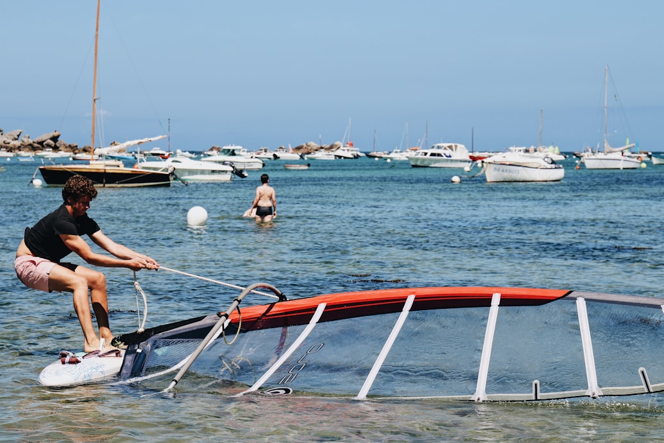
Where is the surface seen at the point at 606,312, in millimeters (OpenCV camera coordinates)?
(2336, 778, 6550)

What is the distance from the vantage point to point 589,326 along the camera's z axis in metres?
6.56

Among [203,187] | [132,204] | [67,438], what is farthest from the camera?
[203,187]

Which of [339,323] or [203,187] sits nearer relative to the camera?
[339,323]

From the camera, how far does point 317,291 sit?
1193cm

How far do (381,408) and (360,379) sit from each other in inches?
20.4

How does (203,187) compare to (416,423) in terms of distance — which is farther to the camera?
(203,187)

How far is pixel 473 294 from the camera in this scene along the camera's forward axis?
686 centimetres

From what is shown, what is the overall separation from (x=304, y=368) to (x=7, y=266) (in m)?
9.36

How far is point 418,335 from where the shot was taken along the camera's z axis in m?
6.85

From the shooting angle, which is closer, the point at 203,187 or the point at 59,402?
the point at 59,402

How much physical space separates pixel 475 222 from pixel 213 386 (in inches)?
748

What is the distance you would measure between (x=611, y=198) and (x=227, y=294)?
3180cm

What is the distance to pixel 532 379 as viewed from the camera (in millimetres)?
6450

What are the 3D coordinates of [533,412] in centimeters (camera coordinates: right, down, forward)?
(162, 154, 620)

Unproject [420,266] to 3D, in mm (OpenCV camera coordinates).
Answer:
(1720, 866, 14944)

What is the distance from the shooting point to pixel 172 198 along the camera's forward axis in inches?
1484

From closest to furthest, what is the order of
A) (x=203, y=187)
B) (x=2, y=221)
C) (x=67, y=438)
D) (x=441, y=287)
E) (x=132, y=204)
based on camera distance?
(x=67, y=438) < (x=441, y=287) < (x=2, y=221) < (x=132, y=204) < (x=203, y=187)

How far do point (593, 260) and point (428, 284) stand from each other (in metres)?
4.68

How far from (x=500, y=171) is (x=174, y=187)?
877 inches

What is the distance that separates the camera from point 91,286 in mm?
6957

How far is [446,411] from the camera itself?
6181mm

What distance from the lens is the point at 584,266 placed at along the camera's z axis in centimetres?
1480
